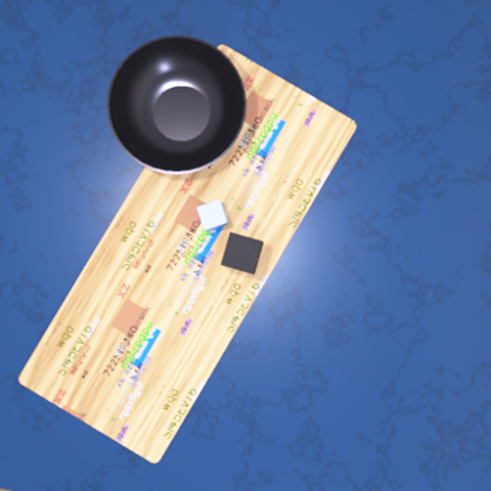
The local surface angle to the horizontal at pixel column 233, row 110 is 52°.
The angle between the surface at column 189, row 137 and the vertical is 87°.
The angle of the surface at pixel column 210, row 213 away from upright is 90°.
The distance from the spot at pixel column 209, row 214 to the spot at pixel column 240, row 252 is 68 millimetres.
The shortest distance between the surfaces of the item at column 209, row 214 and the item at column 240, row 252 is 14 millimetres.
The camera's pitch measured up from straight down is 3°.
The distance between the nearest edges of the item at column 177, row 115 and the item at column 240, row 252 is 89 millimetres.
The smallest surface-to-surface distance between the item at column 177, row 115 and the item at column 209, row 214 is 48 millimetres.
